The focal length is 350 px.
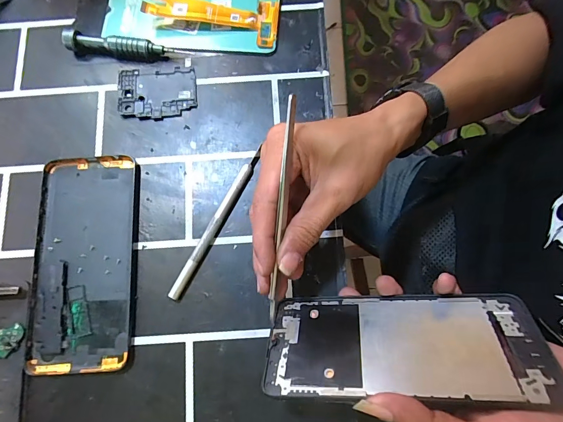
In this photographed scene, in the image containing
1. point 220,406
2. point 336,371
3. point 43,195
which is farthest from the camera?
point 43,195

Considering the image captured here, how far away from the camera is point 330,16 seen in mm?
1241

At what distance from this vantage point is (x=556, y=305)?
27.0cm

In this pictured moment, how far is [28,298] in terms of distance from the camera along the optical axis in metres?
0.26

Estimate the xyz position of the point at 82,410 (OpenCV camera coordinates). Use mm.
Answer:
(-142, 142, 251)

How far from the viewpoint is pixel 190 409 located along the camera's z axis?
25.0 cm

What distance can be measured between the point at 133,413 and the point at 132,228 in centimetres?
13.4

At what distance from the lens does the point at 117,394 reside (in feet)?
0.83

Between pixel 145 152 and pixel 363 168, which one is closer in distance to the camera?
pixel 363 168

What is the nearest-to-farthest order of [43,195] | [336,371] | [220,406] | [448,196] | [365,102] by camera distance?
[336,371], [220,406], [43,195], [448,196], [365,102]

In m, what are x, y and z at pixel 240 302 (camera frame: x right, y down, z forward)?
(-0.031, 0.069, 0.266)

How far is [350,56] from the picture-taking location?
122.6 centimetres

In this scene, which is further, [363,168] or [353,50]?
[353,50]

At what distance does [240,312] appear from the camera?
0.867 feet

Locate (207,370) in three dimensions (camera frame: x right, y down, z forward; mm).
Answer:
(-54, 116, 255)

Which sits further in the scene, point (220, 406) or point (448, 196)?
point (448, 196)

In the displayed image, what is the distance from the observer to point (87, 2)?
32.7 cm

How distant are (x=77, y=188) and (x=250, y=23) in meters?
0.20

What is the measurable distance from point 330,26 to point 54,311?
129.3 centimetres

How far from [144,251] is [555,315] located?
32.0 centimetres

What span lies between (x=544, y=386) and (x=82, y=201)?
1.077ft

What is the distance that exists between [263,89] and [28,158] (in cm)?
20.7

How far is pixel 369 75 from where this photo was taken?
46.63 inches
